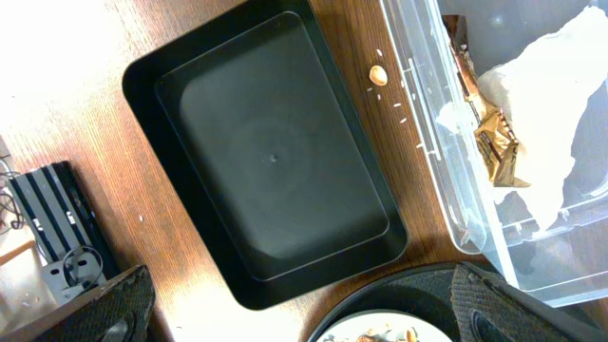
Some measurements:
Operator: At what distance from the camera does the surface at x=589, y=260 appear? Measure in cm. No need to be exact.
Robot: The estimated depth of the surface at x=589, y=260 from the camera is 27 centimeters.
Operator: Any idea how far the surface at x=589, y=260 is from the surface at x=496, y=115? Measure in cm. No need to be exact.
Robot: The direct distance between the surface at x=589, y=260 and the surface at x=496, y=115 works out to 16 centimeters.
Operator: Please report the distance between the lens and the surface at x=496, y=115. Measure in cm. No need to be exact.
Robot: From the lens, the surface at x=496, y=115 is about 27 centimeters away.
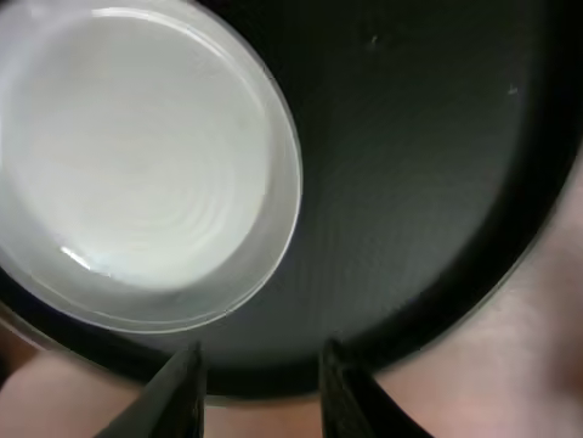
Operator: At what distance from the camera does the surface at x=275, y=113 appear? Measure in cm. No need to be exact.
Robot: The estimated depth of the surface at x=275, y=113 from the camera is 20 centimeters.
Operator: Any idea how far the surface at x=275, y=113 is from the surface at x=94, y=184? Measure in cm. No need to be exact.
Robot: The direct distance between the surface at x=275, y=113 and the surface at x=94, y=184 works out to 11 centimeters.
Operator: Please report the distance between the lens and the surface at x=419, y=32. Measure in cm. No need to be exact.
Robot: From the lens, the surface at x=419, y=32 is about 19 centimeters away.
